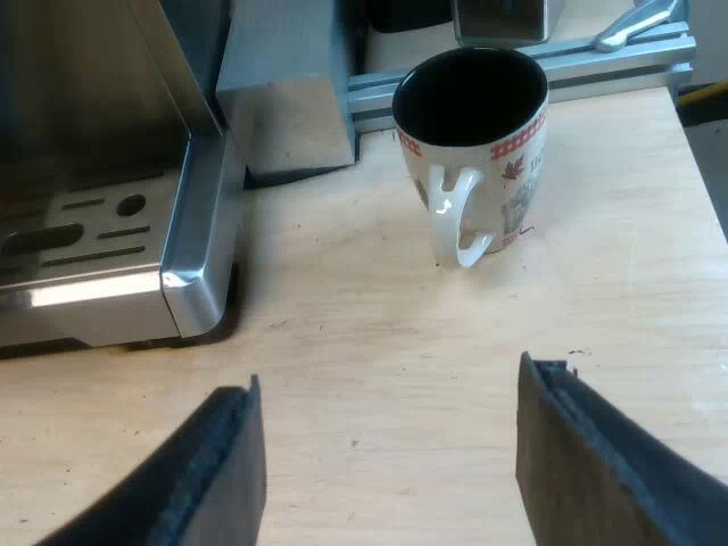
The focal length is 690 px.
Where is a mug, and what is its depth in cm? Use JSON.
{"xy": [472, 148], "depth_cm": 34.2}
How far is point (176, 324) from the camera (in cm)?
41.0
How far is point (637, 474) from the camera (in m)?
0.084
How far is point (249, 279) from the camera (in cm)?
46.3
